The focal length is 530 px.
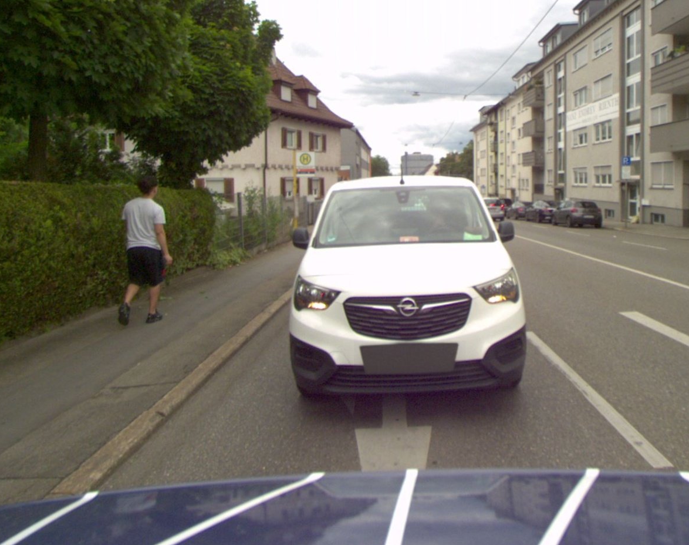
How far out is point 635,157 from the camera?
2688cm

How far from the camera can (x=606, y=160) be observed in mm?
30571

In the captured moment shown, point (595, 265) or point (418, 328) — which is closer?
point (418, 328)

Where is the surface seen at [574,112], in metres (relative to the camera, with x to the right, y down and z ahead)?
(16.82, -11.55, 35.88)

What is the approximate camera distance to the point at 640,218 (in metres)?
26.6

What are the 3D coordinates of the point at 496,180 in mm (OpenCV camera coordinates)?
(19989, -11925, 66416)

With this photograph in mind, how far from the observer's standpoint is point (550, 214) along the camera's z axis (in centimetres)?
3020

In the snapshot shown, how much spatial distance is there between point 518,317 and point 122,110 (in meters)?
5.73

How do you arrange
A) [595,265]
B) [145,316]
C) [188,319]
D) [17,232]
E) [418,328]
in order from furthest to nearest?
[595,265] > [188,319] > [145,316] > [17,232] > [418,328]

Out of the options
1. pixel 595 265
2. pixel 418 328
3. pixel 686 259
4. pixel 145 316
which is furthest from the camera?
pixel 686 259

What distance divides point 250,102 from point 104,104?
4.12 m

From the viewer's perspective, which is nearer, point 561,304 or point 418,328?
point 418,328

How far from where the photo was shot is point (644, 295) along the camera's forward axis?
26.6 feet

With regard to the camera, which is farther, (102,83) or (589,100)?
(589,100)

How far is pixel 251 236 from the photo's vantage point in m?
14.8

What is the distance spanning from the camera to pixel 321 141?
1371 inches

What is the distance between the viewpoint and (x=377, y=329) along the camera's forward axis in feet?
11.7

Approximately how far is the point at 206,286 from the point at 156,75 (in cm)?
463

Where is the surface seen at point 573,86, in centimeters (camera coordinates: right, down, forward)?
(1677, -1340, 3561)

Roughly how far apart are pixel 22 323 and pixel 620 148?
30.5 metres

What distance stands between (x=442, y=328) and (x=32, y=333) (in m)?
4.66

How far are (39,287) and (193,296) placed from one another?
3.44m

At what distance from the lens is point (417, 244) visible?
559cm
